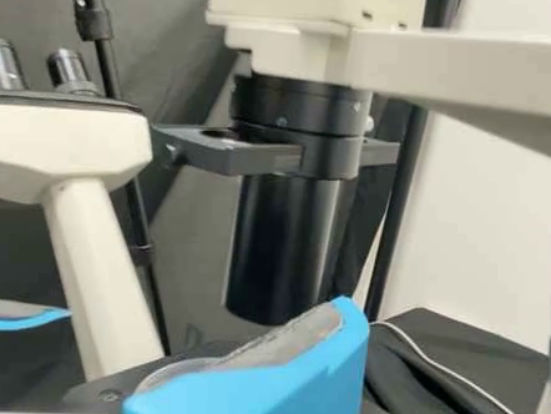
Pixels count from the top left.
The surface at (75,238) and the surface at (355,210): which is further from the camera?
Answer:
the surface at (355,210)
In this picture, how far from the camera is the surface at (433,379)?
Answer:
71.2 centimetres
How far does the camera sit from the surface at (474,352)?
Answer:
82.2 centimetres
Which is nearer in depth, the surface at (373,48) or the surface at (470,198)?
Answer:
the surface at (373,48)
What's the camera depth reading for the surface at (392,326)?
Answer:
84.9 centimetres
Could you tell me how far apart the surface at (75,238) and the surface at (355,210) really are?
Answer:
74.0 centimetres
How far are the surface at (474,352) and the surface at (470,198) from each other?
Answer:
27.0 centimetres
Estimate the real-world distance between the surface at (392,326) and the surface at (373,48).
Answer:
71.7 centimetres
